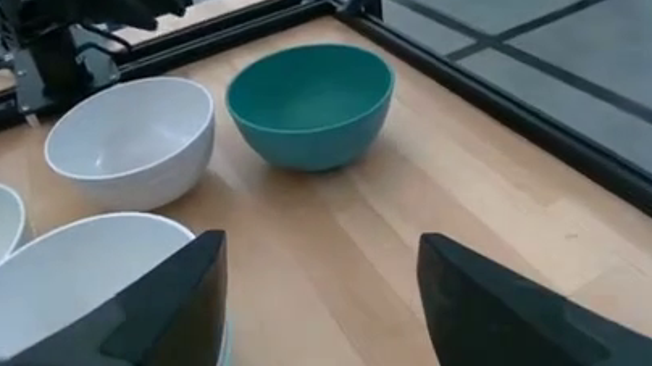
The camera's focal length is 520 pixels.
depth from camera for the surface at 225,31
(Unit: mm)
About 696 millimeters.
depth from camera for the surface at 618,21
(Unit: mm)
About 2529 millimeters.
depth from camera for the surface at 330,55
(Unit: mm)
About 522 millimeters.
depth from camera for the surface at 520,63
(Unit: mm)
About 2344 millimeters.
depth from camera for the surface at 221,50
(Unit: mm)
About 683 millimeters.
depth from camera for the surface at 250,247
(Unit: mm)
About 418 millimeters.
